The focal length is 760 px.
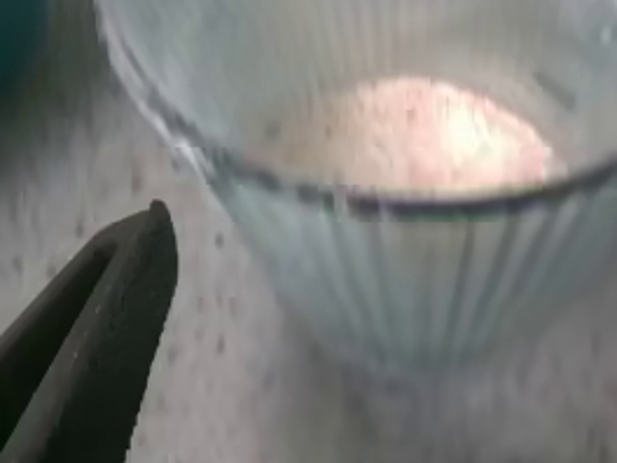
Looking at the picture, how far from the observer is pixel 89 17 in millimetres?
239

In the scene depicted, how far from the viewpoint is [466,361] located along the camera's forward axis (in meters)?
0.179

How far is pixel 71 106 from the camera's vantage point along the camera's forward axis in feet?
0.740

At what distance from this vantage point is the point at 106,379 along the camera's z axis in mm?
97

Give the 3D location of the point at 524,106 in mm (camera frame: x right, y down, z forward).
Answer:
(57, -33, 197)

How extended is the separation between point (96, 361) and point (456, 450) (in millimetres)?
104

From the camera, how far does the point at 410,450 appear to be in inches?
6.79

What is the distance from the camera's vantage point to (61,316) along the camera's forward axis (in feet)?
0.324

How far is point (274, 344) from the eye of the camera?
187 mm

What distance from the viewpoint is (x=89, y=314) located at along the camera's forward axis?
0.321ft

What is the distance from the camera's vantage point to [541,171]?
0.638ft

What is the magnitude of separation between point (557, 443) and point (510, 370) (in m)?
0.020

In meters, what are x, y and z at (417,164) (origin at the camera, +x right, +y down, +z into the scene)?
(0.029, -0.018, 0.202)

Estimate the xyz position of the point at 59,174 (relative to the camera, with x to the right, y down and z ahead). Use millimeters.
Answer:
(-67, -15, 216)

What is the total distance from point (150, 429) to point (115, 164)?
0.074m

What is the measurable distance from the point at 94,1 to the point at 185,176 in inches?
2.77
